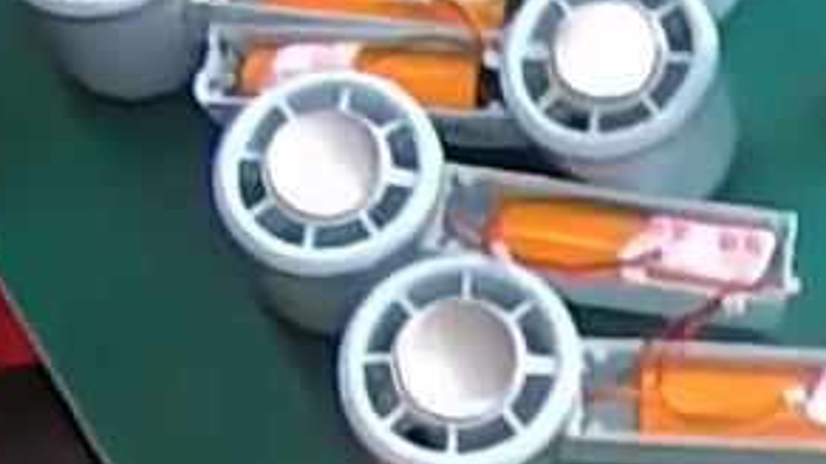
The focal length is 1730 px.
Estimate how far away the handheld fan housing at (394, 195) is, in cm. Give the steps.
Edge pixels: (224, 224), (794, 213)
Physical size ≈ 15.3 cm
Size in pixels = √((794 − 224)² + (224 − 213)²) = 570 px
Depth = focal length × physical size ÷ size in pixels = 1730 × 15.3 ÷ 570 = 46.4 cm
